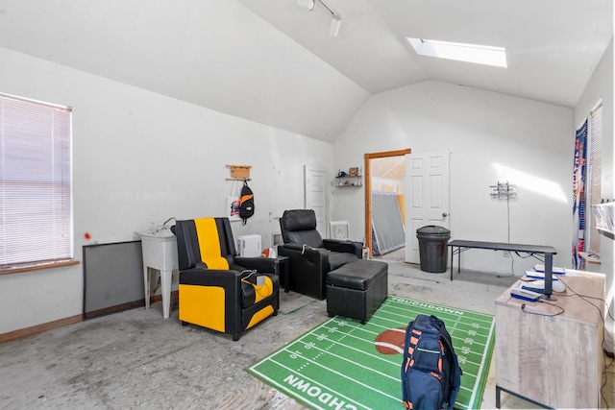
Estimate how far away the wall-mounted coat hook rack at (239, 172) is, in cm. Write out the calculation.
Endpoints: (226, 166), (252, 167)
Real span ~ 40.9 cm
Span in pixels = sqrt((252 - 226)**2 + (167 - 166)**2) = 26 px
Focal length ~ 280 px
Distance = focal length * real span / span in pixels = 280 * 40.9 / 26 = 440.5 cm
